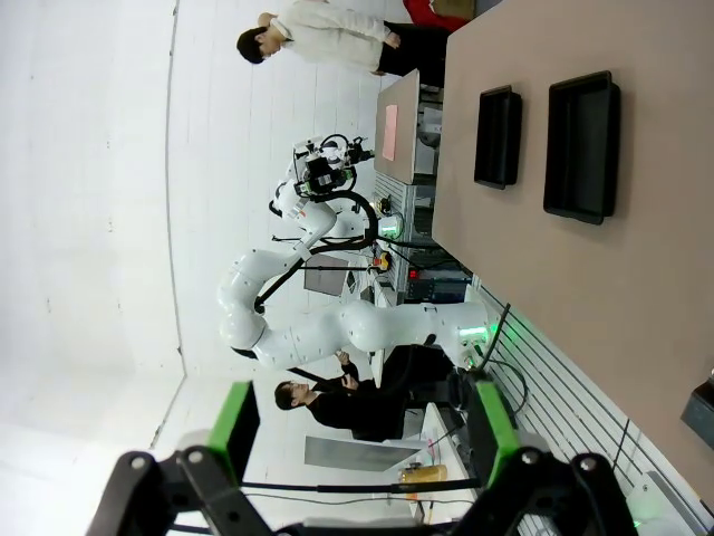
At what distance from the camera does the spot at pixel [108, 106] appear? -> 287 cm
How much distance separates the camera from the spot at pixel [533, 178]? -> 61 cm
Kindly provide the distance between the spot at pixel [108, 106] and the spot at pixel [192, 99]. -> 82 cm
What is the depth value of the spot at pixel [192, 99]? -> 302 cm
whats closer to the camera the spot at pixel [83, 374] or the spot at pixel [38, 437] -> the spot at pixel [38, 437]
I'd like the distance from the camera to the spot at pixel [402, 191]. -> 214 cm
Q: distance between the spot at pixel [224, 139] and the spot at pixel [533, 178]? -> 311 cm
